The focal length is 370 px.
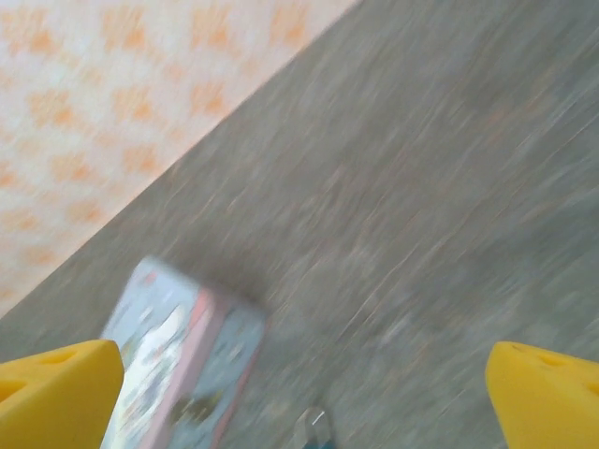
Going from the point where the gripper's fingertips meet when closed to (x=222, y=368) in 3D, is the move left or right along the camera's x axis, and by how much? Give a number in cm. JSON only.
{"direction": "left", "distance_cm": 6.7}

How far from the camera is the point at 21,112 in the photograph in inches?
17.47

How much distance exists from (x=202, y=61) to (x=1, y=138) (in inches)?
10.83

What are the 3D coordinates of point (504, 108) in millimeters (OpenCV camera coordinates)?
(158, -89, 286)

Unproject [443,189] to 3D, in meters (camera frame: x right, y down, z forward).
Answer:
(0.111, -0.025, 0.290)

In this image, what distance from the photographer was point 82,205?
574mm

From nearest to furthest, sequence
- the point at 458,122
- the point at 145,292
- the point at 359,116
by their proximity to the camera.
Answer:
the point at 458,122, the point at 145,292, the point at 359,116

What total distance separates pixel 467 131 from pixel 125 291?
34.4 centimetres

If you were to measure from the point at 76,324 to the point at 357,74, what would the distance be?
20.57 inches

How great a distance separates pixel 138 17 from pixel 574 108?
1.399ft

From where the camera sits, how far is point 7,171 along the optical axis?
497 millimetres

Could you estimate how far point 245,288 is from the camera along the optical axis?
37.1cm

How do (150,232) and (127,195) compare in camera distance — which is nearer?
(150,232)

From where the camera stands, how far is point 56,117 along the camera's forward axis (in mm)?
459

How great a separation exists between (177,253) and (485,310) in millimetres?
354

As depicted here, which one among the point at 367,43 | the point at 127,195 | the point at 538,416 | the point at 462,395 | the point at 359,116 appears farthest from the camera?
the point at 127,195

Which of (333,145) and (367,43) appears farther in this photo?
(367,43)

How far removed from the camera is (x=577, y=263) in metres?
0.222

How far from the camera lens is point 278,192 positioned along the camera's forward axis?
396 millimetres

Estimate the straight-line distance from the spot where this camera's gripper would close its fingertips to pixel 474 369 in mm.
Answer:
186

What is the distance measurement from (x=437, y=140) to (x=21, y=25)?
0.435 m

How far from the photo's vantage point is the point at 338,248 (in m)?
0.325

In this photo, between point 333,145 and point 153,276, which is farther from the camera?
point 333,145

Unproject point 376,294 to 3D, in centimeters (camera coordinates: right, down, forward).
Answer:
(5.8, 5.8, 28.9)

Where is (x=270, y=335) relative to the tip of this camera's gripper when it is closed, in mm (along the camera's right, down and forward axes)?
(-30, 68, 238)

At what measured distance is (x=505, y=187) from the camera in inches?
10.37

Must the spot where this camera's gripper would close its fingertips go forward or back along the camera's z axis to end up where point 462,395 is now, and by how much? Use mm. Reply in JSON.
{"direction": "forward", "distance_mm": 137}
